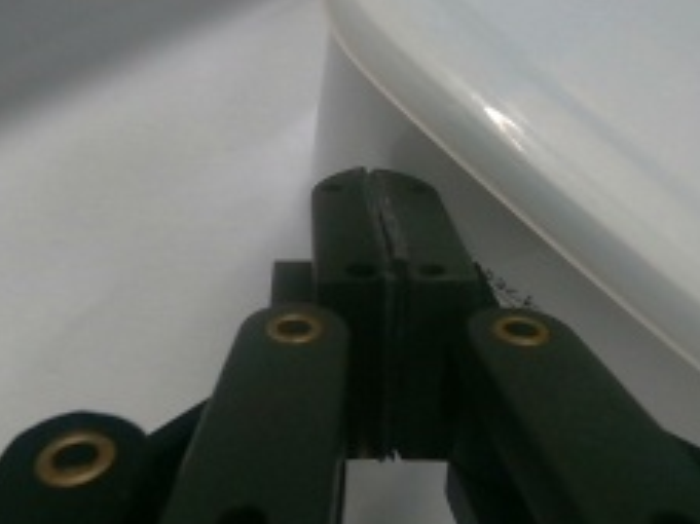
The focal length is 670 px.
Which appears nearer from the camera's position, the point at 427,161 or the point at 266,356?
the point at 266,356

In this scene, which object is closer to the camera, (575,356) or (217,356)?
(575,356)

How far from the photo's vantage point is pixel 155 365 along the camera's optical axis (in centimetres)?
12.6

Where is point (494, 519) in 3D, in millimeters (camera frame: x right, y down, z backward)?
(16, 28, -75)

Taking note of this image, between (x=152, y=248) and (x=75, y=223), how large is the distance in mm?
17

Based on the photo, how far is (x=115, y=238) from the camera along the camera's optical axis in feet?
0.453

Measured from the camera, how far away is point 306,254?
143mm

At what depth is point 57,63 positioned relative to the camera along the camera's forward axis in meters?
0.159

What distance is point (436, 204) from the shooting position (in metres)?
0.110

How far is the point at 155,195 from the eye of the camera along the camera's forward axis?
0.145m

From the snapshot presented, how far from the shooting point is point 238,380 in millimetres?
69

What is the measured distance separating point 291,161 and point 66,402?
71 millimetres

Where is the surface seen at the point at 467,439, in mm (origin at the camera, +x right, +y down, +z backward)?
(14, 21, -81)

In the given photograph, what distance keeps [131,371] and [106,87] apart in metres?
0.072

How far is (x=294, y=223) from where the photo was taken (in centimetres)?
14.7

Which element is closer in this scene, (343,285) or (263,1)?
(343,285)

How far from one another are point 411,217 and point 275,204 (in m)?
0.052

